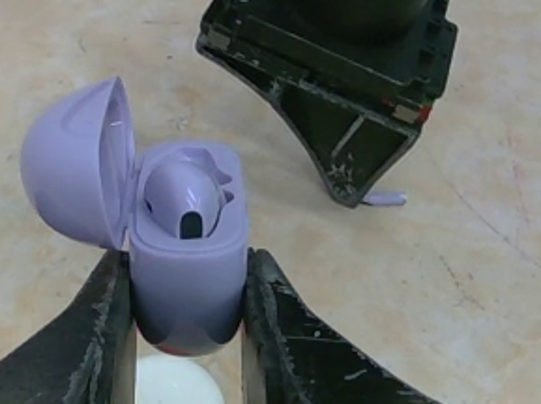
> If the arm was aimed at the white disc but stopped at the lid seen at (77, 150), on which side of its target did it miss, left or right?
left
> In the horizontal range covered by the lid and the white disc, is the white disc at the right or left end?
right
> If the robot collected items in top-down order as shown in the photo, which of the earbud seen at (182, 193) or the white disc would be collected later?
the white disc
> Trimming the image from the top edge downward, which of the white disc or the lid stays visible longer?
the white disc
> A rangefinder aimed at the earbud seen at (182, 193) accidentally measured the white disc instead. Is the resulting reading for the earbud seen at (182, 193) too low or too high?
too high
> A robot reported the earbud seen at (182, 193) as the more distant object compared with the white disc. Was that report accurate?
no
